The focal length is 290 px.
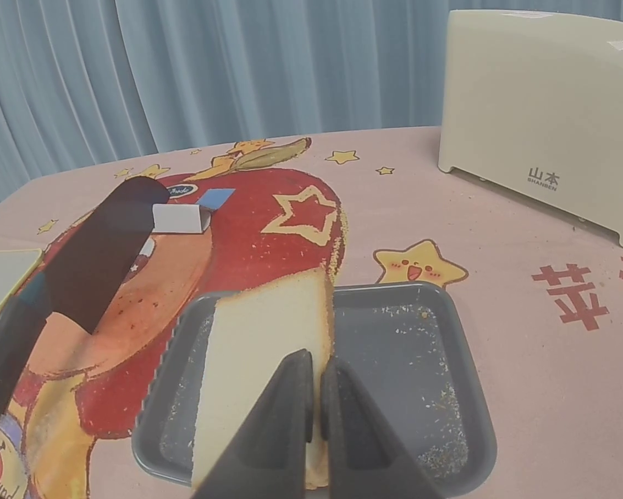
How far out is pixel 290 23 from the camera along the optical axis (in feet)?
2.173

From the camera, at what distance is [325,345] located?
0.095 metres

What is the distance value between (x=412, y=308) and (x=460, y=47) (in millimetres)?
218

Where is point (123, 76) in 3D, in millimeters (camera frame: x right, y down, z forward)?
(-704, -613, 826)

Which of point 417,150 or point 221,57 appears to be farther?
point 221,57

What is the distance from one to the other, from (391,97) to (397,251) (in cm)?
74.4

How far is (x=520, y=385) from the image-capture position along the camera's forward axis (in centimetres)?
11.6

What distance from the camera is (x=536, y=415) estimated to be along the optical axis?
0.338ft

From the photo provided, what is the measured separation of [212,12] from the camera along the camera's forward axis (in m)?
0.699

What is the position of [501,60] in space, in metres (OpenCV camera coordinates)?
(0.150, -0.144, 0.169)

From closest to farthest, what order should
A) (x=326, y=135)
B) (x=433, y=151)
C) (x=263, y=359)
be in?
(x=263, y=359) < (x=433, y=151) < (x=326, y=135)

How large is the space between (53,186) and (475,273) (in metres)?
0.741

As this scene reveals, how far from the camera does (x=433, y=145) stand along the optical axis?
0.334m

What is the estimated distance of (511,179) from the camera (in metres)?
0.215

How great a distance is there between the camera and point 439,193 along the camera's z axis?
0.824 feet

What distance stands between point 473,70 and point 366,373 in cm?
24.4

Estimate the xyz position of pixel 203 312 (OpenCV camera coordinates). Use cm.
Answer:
(-6.7, 4.0, 17.5)

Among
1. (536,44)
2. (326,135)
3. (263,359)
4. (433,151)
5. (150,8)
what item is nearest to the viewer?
(263,359)

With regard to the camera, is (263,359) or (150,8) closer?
(263,359)

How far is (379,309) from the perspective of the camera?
0.526 ft

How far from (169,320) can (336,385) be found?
5.80 inches

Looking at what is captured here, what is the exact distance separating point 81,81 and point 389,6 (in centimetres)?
122.8

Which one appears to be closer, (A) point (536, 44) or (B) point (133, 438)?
(B) point (133, 438)
